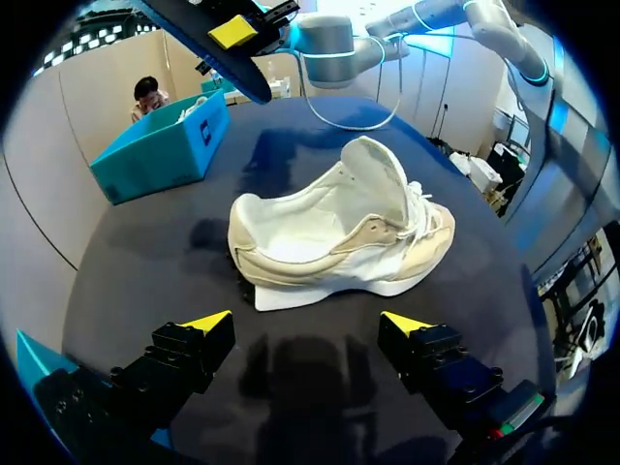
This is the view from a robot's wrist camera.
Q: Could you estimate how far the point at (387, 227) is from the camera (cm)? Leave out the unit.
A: 15.6
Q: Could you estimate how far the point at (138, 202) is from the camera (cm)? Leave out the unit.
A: 35.1
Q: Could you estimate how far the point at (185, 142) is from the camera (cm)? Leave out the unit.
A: 30.5
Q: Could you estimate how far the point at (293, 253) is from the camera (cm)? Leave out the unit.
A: 17.9
